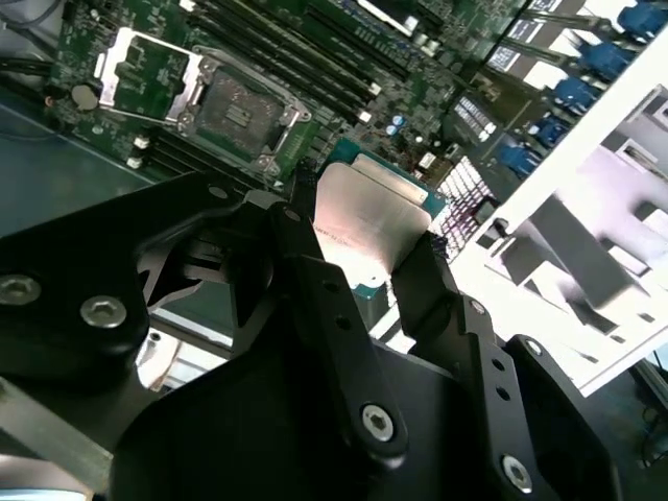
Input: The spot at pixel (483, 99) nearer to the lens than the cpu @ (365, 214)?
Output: nope
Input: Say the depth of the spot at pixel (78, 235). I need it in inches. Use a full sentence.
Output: In this image, the depth of the spot at pixel (78, 235) is roughly 2.9 inches.
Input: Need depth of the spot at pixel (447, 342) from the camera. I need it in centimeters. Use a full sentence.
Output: Looking through the camera, the spot at pixel (447, 342) is about 10.8 centimeters away.
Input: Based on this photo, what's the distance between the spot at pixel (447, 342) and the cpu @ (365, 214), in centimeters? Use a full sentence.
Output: The segment joining the spot at pixel (447, 342) and the cpu @ (365, 214) has a length of 5.5 centimeters.
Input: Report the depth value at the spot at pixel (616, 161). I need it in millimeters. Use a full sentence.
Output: Looking through the camera, the spot at pixel (616, 161) is about 365 millimeters away.
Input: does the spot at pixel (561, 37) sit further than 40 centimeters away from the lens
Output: nope
